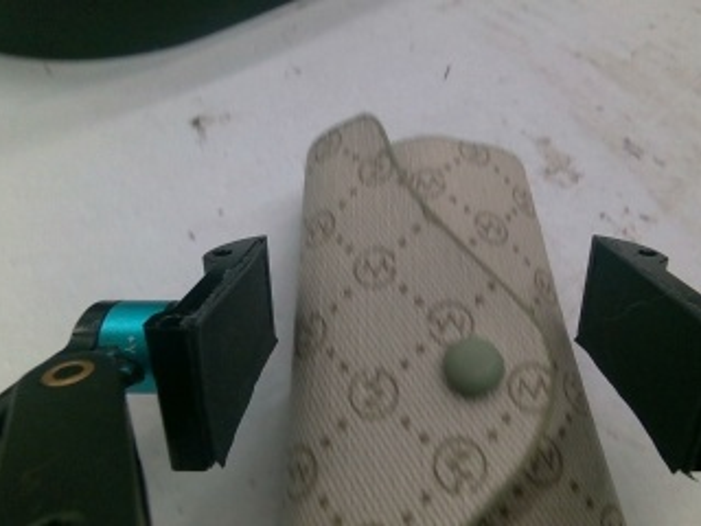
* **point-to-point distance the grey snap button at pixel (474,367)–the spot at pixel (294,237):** 7.5 centimeters.
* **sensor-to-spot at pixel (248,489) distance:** 10.2 centimeters.
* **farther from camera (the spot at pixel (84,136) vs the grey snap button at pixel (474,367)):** The spot at pixel (84,136).
